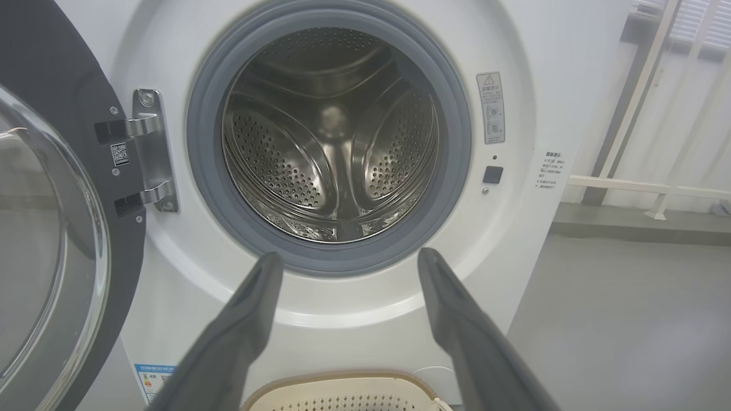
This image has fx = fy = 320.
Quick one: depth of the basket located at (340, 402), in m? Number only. 0.485
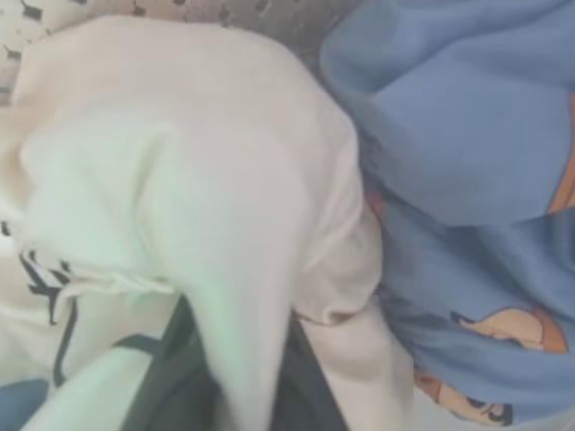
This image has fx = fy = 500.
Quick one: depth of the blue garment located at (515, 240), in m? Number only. 0.137
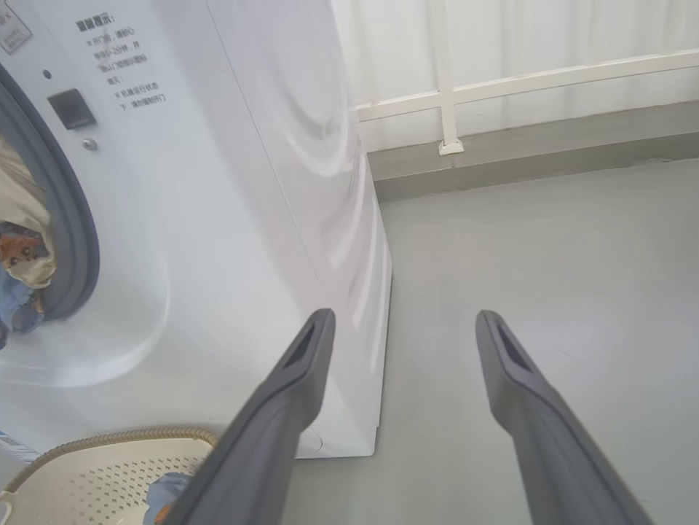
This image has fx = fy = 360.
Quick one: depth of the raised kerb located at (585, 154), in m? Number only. 0.919
